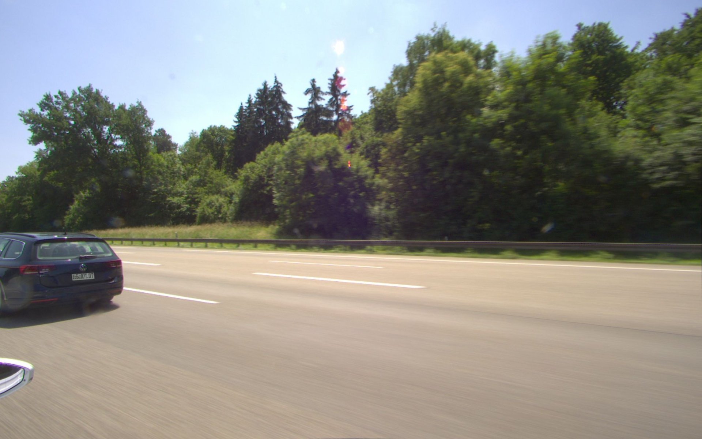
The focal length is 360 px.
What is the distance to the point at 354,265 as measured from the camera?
1450cm

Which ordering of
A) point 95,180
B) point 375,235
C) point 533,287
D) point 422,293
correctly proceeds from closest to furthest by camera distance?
point 422,293 < point 533,287 < point 375,235 < point 95,180

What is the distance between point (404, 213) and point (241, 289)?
59.8 feet

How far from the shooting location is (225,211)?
47.8m

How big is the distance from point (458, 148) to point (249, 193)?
29.4 metres

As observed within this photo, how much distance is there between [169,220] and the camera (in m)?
55.4

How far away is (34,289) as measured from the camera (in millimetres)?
5411

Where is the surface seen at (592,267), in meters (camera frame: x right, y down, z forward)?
(8.94, 1.48, 13.33)

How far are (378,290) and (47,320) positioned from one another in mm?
6413

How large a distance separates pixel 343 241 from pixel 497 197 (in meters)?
10.1

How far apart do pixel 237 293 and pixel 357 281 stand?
131 inches

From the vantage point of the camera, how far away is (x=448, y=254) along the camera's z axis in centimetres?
1900

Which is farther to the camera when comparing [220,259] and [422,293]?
[220,259]

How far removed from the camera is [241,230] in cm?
3569

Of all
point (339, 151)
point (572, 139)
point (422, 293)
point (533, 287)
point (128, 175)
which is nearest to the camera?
point (422, 293)

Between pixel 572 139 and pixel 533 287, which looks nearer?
pixel 533 287

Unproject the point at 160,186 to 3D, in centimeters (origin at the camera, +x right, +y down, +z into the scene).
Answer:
(-2989, -599, 5625)

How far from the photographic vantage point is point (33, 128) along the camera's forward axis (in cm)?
5396

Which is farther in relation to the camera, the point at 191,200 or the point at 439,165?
the point at 191,200

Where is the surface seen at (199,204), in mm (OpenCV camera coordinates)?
(-23834, -3312, 56180)

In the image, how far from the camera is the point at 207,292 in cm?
855

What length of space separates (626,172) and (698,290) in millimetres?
13337

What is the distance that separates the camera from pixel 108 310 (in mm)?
6626
